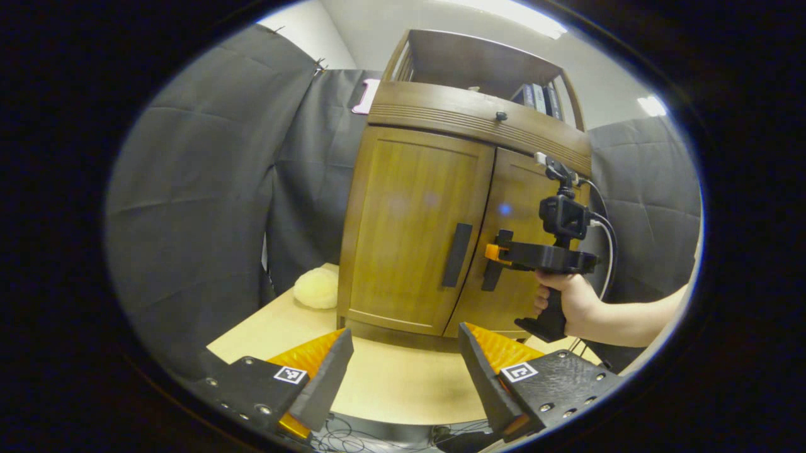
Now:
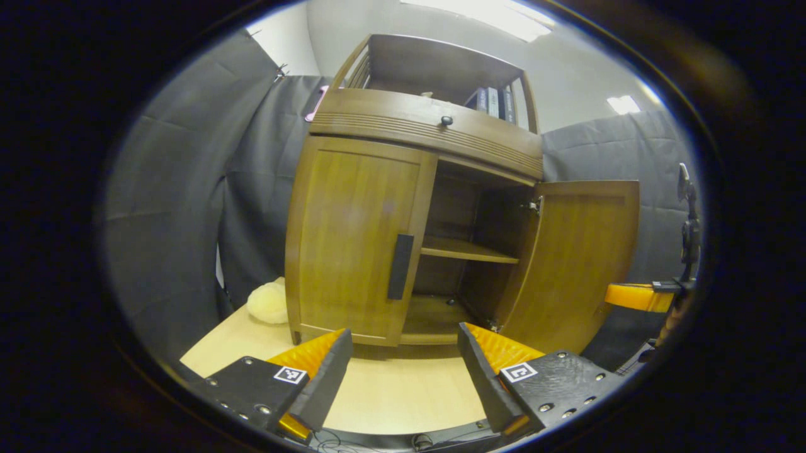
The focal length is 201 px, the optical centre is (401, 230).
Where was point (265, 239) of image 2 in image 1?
[314, 219]
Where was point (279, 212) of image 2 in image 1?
[329, 200]
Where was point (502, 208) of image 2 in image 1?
hidden
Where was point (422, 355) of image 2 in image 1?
hidden
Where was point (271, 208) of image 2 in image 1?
[321, 191]
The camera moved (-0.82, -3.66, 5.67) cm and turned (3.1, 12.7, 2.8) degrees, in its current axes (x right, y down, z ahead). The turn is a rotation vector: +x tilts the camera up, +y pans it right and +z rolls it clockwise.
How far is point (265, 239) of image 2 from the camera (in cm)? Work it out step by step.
Same point in image 1: (314, 219)
Lens distortion: too large to triangulate
Estimated depth ≈ 84.7 cm
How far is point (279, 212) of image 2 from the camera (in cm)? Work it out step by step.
Same point in image 1: (329, 200)
Lens distortion: too large to triangulate
Estimated depth ≈ 85.9 cm
